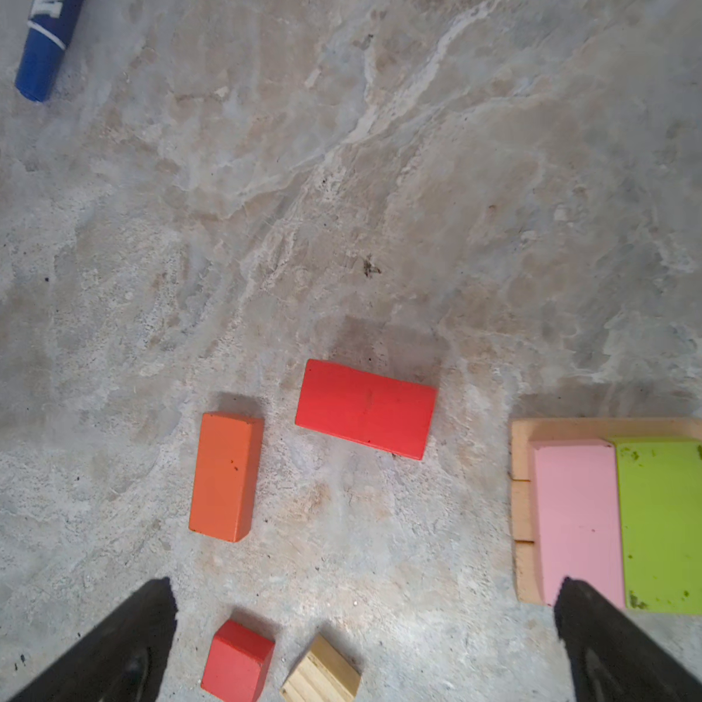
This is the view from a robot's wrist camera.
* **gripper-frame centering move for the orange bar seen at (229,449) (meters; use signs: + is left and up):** (0.068, -0.036)
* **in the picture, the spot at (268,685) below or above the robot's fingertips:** below
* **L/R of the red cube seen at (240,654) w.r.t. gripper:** left
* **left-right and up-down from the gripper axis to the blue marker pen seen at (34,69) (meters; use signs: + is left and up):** (0.194, 0.137)
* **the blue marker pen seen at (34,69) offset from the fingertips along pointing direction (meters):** 0.231
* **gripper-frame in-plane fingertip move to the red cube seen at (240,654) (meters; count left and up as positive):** (0.062, -0.124)
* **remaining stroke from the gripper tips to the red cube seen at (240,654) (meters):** 0.062
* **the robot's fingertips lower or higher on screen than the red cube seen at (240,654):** higher
